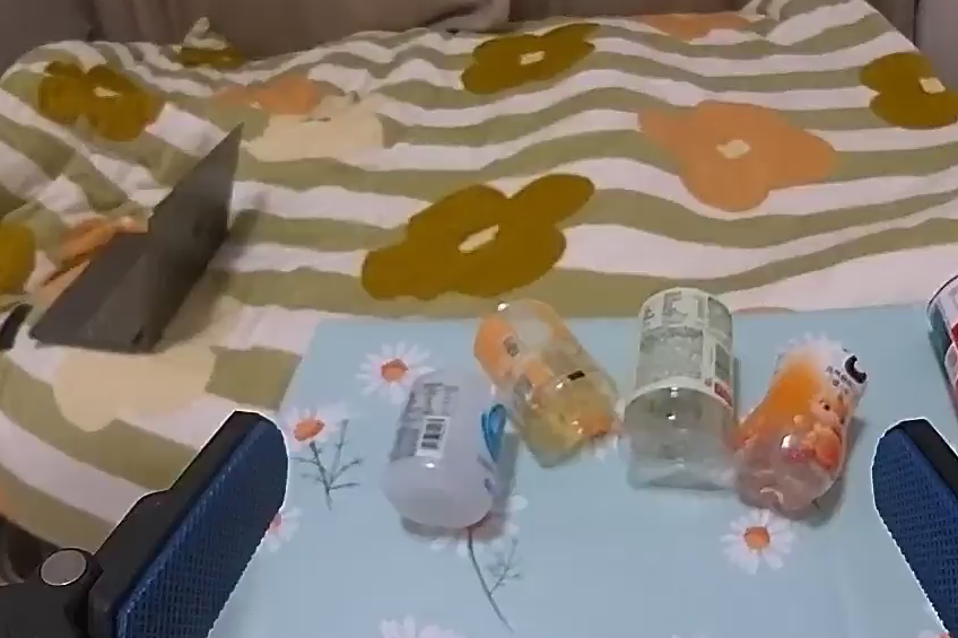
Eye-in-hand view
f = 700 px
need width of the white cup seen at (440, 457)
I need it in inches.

2.2 inches

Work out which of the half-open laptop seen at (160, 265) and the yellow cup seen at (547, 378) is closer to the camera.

The yellow cup

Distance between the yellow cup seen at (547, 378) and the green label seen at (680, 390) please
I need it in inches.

2.9 inches

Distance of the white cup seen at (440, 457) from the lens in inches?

13.4 inches

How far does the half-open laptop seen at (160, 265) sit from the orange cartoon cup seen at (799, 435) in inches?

28.9 inches

